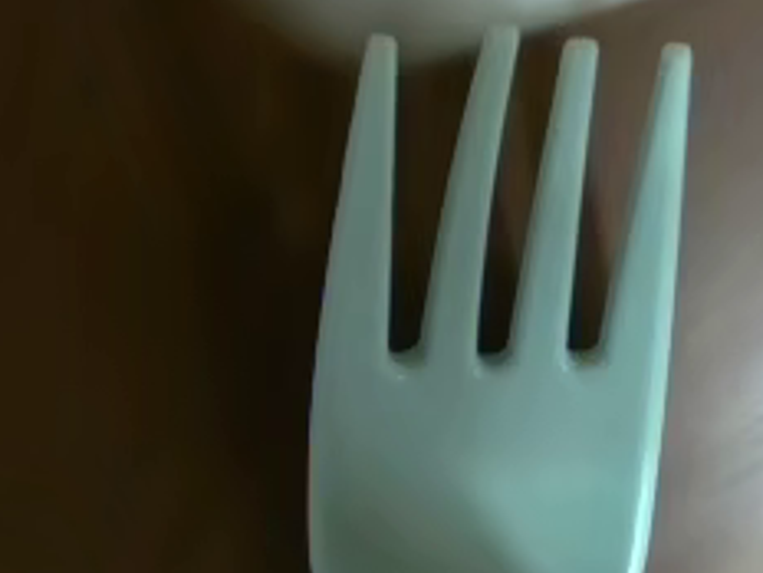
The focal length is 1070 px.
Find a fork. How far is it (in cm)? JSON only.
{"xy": [481, 452], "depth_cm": 7.9}
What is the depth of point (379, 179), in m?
0.072
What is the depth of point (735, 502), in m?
0.085
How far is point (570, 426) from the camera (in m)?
0.079
